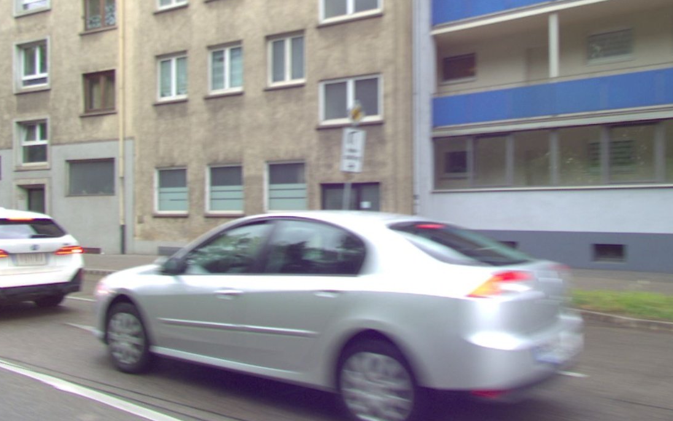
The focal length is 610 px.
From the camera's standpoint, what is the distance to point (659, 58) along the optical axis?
45.4 ft

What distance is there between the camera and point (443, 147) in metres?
17.4

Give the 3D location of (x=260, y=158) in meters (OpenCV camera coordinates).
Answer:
(-2.13, -1.44, 17.31)

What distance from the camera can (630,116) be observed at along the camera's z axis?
13037 mm

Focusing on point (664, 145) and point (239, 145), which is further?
point (239, 145)

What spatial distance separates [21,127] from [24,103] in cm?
95

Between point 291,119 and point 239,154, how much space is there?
79.5 inches

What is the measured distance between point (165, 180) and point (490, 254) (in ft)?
54.8

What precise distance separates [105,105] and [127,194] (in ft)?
10.9

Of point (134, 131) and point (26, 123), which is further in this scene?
point (26, 123)

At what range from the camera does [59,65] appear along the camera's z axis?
71.7ft

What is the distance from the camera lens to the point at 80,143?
21.3m

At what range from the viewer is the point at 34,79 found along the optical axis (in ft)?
74.6

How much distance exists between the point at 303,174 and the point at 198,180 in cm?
376

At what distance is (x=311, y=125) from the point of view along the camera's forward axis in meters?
16.4

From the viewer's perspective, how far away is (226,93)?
1823 cm

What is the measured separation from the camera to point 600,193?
13.4m

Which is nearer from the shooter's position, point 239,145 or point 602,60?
point 602,60

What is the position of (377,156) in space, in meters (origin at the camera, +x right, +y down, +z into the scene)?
(1.03, -1.32, 15.34)

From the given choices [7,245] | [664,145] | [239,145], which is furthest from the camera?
[239,145]

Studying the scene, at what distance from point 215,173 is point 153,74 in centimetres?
407

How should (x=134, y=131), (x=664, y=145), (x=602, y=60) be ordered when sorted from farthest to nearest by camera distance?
(x=134, y=131) → (x=602, y=60) → (x=664, y=145)

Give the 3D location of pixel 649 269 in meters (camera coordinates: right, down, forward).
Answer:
(6.65, 1.22, 12.85)
